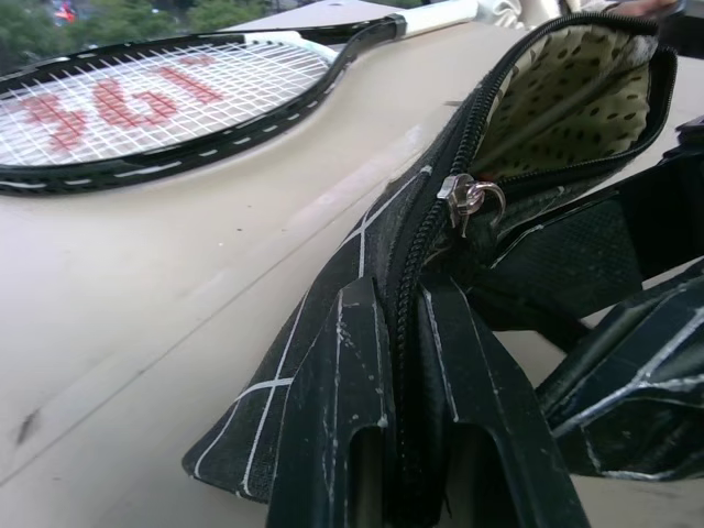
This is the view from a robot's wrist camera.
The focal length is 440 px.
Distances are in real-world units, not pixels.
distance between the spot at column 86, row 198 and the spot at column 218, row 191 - 8 centimeters
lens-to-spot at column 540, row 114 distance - 13 centimeters
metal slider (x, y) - column 468, row 200
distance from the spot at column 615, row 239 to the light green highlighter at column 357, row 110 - can't see any light green highlighter
